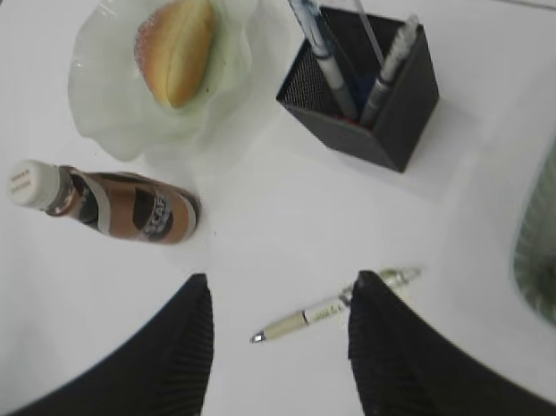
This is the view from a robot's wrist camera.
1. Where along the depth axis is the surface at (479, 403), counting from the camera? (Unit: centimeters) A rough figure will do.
6 cm from the camera.
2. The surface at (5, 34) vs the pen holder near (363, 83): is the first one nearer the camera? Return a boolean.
False
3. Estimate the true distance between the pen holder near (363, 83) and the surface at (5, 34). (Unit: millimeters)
Straight line: 549 mm.
